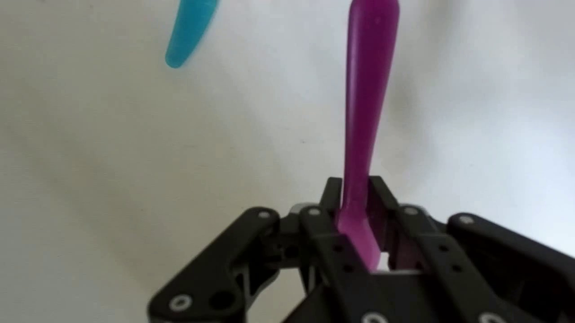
<question>Along the camera's optical axis, how much farther is the teal-blue utensil at pixel <189, 33> than the purple spoon at pixel <370, 71>?
1) 96 mm
2) 143 mm</question>
<answer>1)</answer>
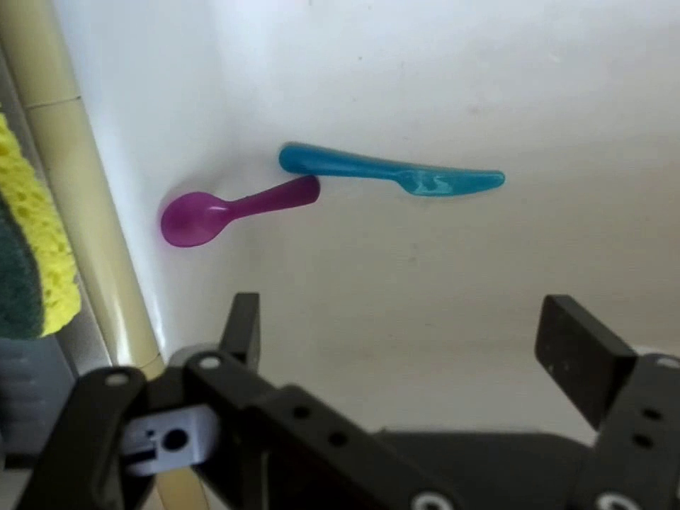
<question>Along the camera's optical axis, how much farther is the blue knife at pixel <393, 169> than the spot at pixel <132, 315>?
1) 119 mm
2) 59 mm
3) 237 mm
4) 30 mm</question>
<answer>1)</answer>
